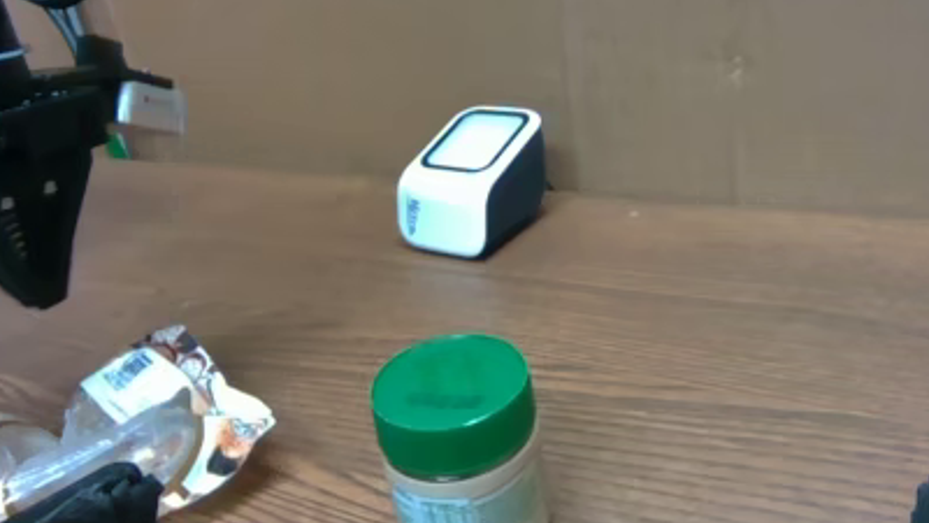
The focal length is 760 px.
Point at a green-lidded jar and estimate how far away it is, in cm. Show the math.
Position in the image: (454, 387)
Edge pixels: (387, 472), (537, 442)
Apparent span = √((537 − 387)² + (472 − 442)²) = 153 px
Actual span ≈ 6.1 cm
Depth = focal length × actual span / apparent span = 760 × 6.1 / 153 = 30.3 cm
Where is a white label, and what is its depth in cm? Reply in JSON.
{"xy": [138, 382], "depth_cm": 39.6}
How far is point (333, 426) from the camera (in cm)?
42.4
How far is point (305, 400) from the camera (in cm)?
45.0
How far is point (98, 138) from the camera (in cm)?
34.9
